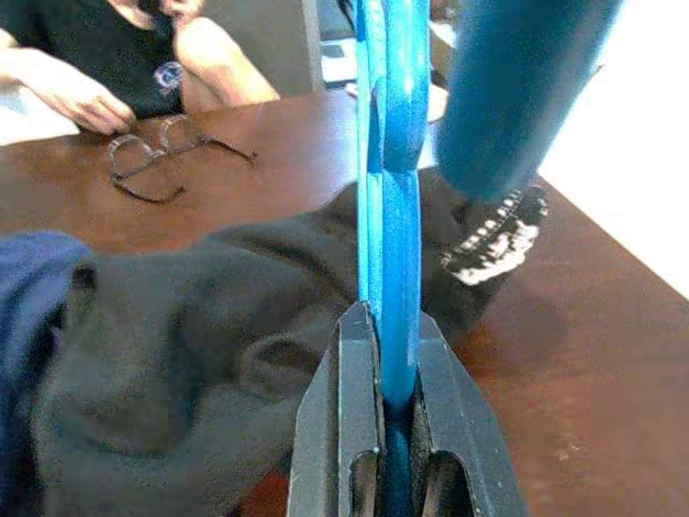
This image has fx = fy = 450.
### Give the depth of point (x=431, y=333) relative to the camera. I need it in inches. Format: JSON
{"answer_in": 3.5}

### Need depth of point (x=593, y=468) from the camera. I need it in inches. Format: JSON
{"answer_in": 8.6}

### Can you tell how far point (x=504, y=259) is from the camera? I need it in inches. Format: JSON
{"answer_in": 9.6}

